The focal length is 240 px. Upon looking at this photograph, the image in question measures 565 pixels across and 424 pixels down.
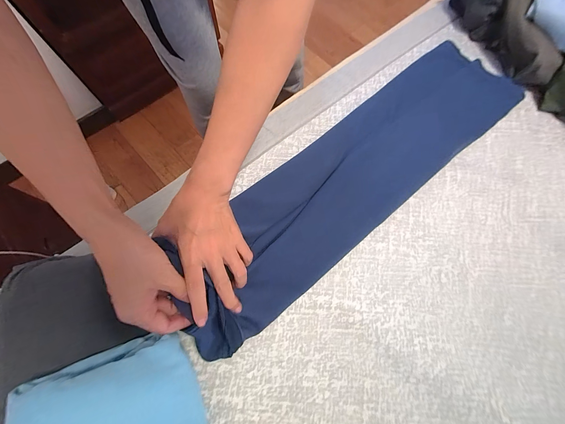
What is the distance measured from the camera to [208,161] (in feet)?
0.879

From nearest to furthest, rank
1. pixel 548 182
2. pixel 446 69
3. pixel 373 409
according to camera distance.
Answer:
pixel 373 409
pixel 548 182
pixel 446 69

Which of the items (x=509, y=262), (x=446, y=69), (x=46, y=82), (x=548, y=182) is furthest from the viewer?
(x=446, y=69)

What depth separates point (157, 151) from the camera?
1043 mm

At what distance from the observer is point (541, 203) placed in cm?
39.7

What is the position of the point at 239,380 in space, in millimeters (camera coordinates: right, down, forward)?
(-56, 218, 312)

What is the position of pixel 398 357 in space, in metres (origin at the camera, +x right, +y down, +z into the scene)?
(0.154, 0.194, 0.319)

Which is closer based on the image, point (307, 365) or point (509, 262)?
point (307, 365)

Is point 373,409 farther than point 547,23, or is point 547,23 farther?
point 547,23

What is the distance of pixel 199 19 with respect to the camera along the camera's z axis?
473 mm

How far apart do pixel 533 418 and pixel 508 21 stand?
68.5 centimetres

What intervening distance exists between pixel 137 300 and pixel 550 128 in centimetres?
73.4

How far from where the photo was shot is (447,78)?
498mm

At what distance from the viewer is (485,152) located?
44.3 centimetres

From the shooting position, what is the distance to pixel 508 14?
1.590ft

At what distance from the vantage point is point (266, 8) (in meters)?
0.211

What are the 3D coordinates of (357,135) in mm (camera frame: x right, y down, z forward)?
(134, -136, 428)

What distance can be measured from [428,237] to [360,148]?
18.4 cm

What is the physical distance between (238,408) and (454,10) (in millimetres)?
887

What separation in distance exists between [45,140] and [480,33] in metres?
0.789

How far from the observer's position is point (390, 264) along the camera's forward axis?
369mm

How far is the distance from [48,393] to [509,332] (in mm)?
533

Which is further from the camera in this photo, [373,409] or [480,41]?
[480,41]
